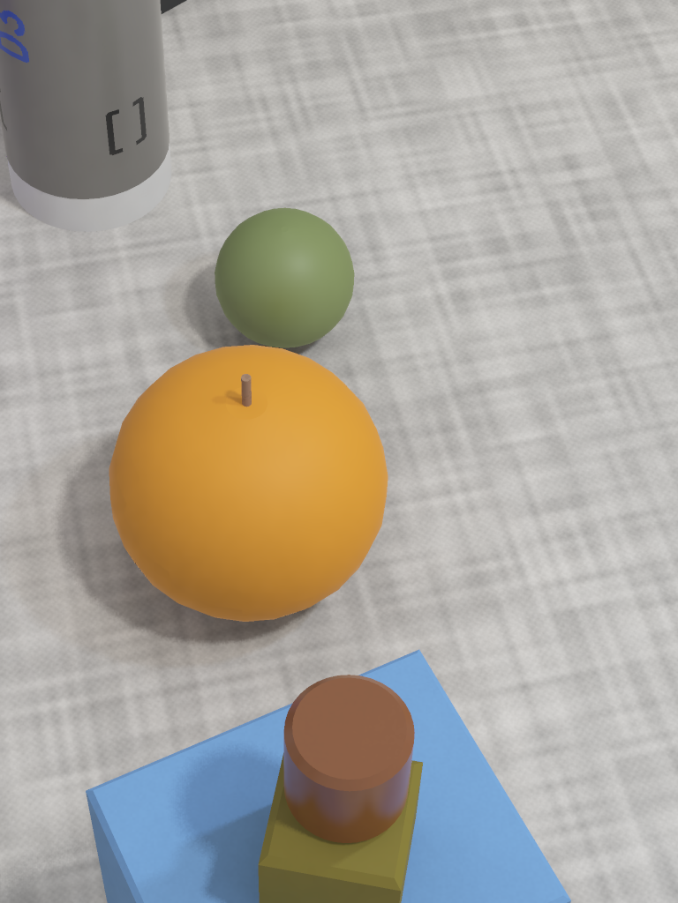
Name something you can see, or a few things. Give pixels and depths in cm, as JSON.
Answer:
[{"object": "cylinder", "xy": [348, 757], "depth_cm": 28.4}]

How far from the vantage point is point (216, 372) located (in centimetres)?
46.8

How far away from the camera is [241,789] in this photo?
1.082 ft

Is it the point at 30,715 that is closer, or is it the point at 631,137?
the point at 30,715

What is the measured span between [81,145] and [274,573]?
0.17 metres

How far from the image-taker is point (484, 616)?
504mm

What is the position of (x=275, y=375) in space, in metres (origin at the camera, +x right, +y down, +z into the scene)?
(-0.016, -0.020, 0.468)

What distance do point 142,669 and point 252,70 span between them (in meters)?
0.25

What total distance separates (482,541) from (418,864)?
0.21m

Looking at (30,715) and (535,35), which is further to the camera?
(535,35)

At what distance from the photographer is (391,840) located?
11.76 inches

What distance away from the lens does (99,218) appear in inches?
23.09

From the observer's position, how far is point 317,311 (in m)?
0.54

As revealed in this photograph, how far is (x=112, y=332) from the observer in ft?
1.85

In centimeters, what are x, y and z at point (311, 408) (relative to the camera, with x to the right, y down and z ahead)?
(-0.7, -1.1, 46.2)

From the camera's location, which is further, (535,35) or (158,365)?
(535,35)

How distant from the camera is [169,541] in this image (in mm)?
458

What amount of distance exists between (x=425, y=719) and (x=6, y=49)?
0.29 metres
